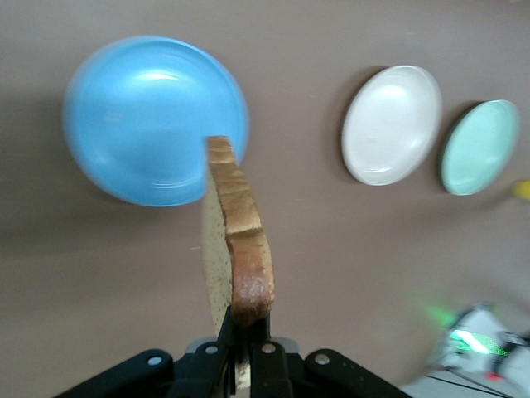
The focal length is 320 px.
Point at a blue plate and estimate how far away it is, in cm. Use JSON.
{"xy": [481, 143], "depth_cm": 67.2}
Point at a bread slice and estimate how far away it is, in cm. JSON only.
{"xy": [236, 252], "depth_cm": 12.9}
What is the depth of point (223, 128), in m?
0.423
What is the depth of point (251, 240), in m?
0.132
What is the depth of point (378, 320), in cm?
79.6
